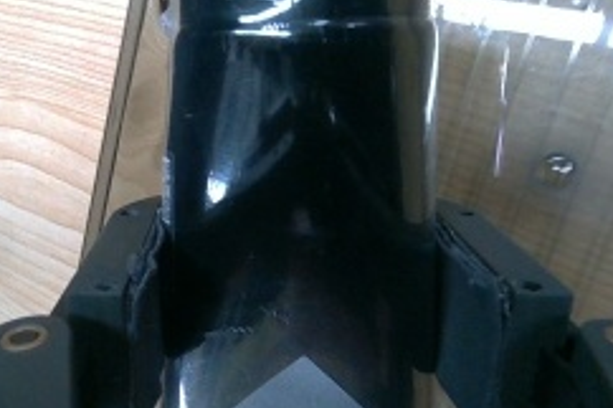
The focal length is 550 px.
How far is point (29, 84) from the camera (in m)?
0.222
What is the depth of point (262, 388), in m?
0.076
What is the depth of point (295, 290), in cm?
7.6
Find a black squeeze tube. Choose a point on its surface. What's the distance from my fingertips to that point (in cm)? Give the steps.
Where the fingertips would meet: pixel (288, 239), depth ≈ 11.2 cm
Black squeeze tube: pixel (300, 280), depth ≈ 7.6 cm
Forward = object depth - fingertip depth = 7.6 - 11.2 = -3.6 cm
Right of the fingertips ≈ -0.1 cm
Down from the fingertips ≈ 0.4 cm
Distance = √(forward² + right² + down²) = √((-3.6)² + (-0.1)² + 0.4²) = 3.6 cm
